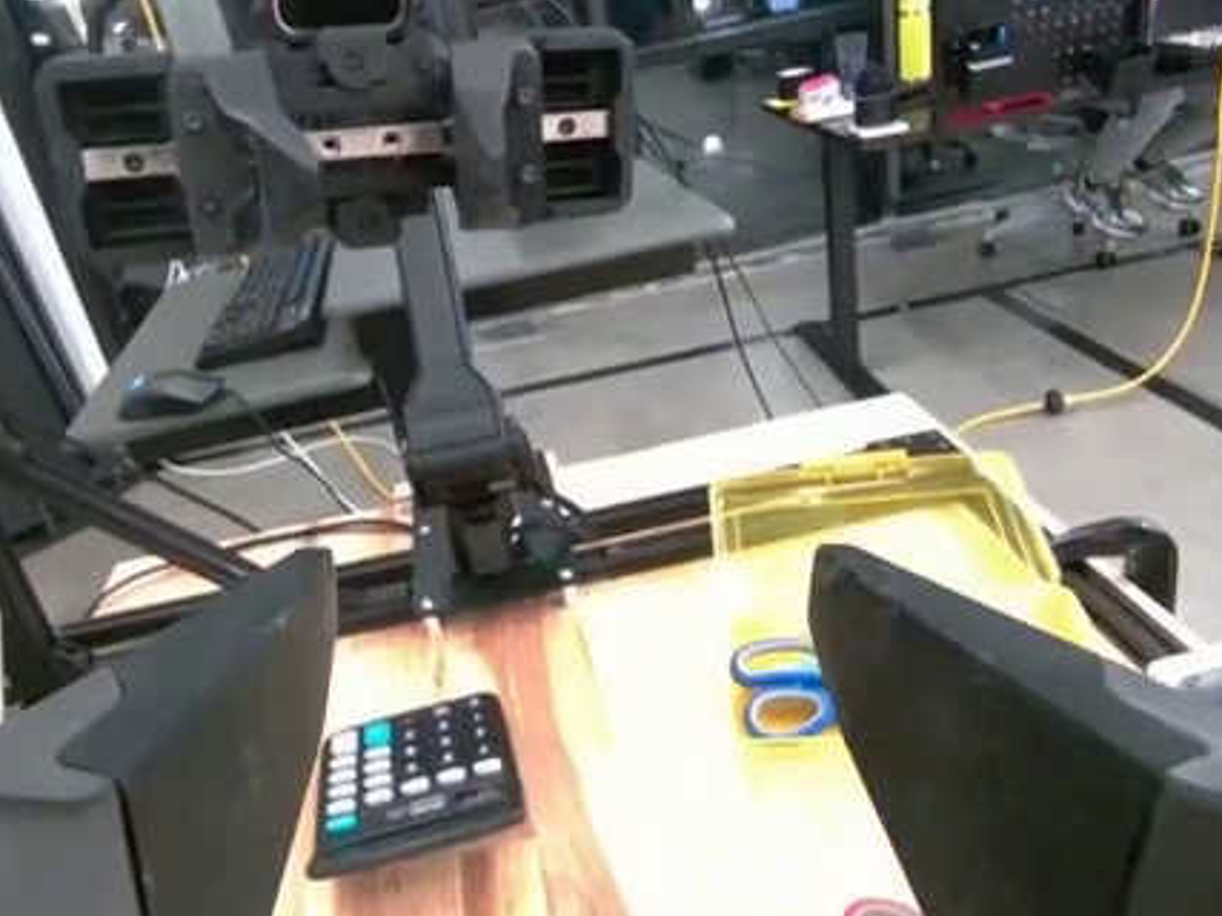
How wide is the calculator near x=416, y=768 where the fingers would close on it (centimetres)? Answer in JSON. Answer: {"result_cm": 11.2}
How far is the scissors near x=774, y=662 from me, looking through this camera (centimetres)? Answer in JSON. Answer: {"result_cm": 57.3}
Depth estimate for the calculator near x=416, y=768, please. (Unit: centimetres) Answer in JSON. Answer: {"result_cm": 54.2}
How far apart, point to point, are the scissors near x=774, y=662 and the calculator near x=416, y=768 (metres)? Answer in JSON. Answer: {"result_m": 0.227}
